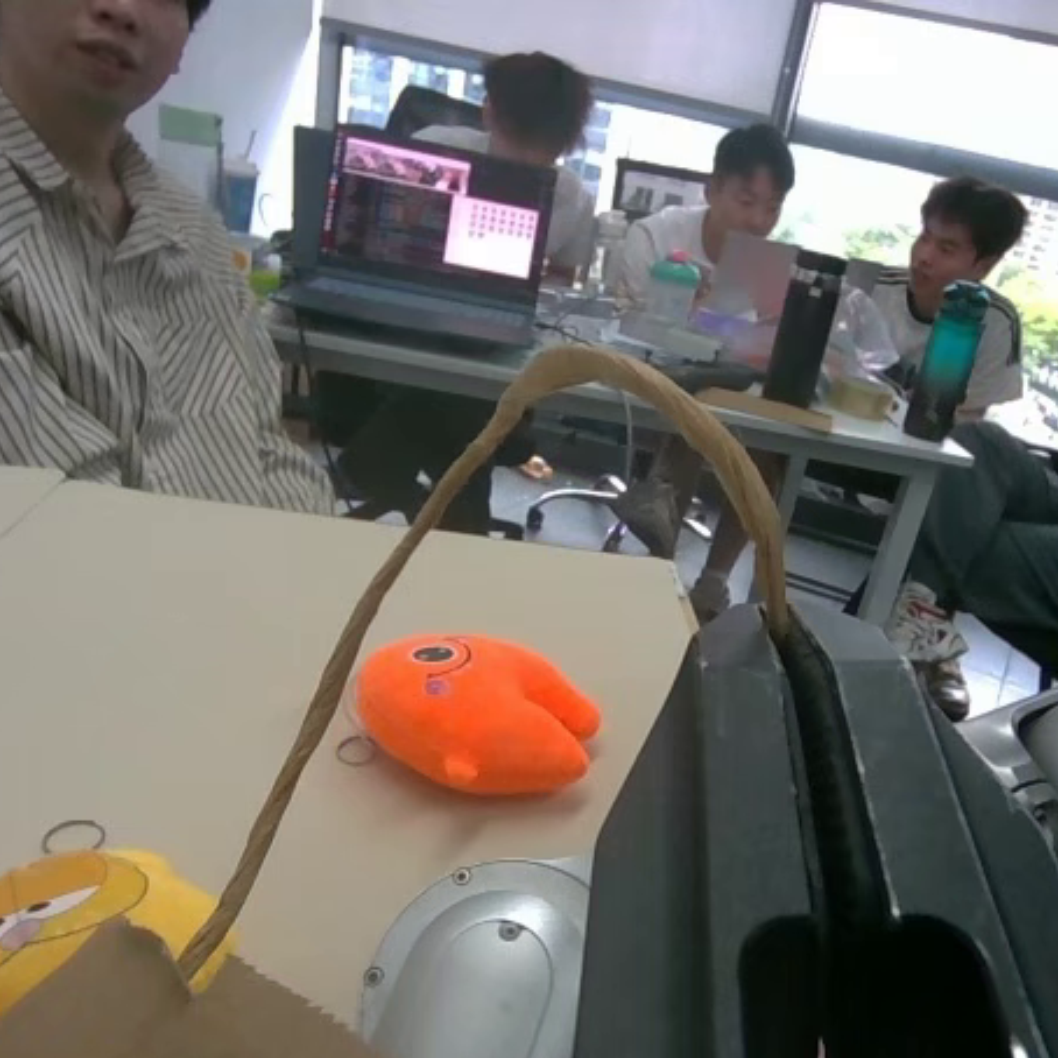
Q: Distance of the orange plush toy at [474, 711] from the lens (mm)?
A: 412 mm
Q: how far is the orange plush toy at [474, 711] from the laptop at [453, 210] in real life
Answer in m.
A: 1.160 m
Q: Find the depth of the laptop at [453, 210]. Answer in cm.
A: 138.2 cm
